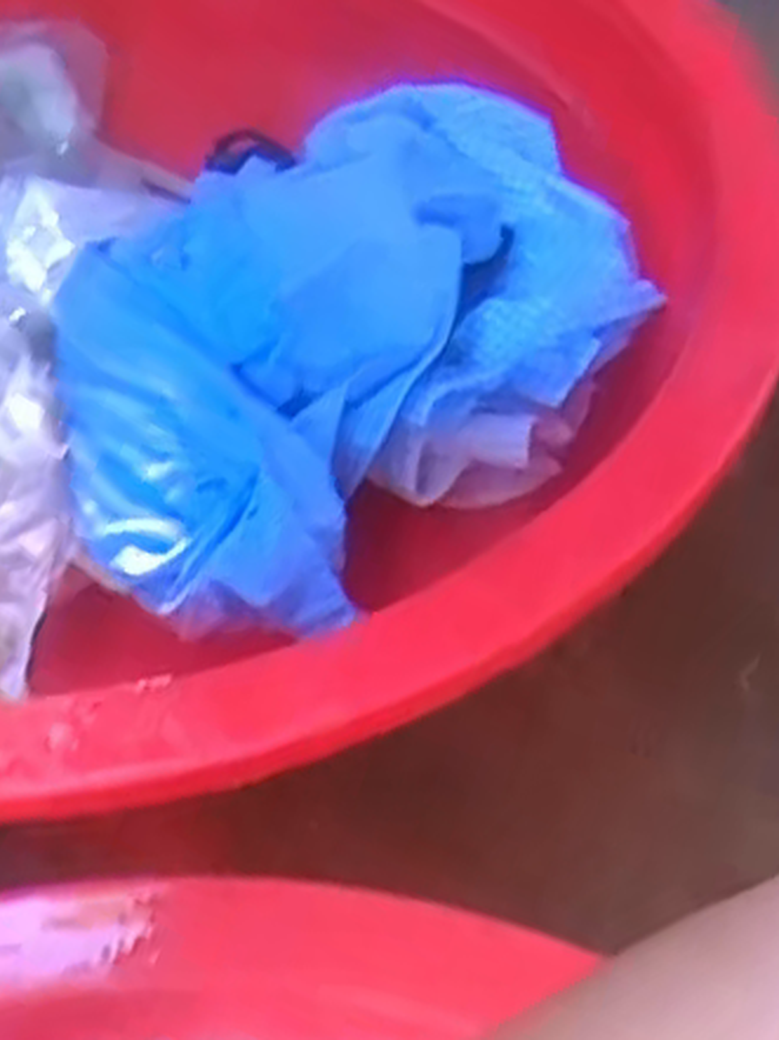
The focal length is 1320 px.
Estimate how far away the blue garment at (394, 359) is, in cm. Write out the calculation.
Opposite edges: (76, 531), (620, 213)
Physical span ≈ 32.0 cm
Span in the image = √((620 − 76)² + (531 − 213)²) = 630 px
Distance = focal length × physical span ÷ span in the image = 1320 × 32.0 ÷ 630 = 67.0 cm
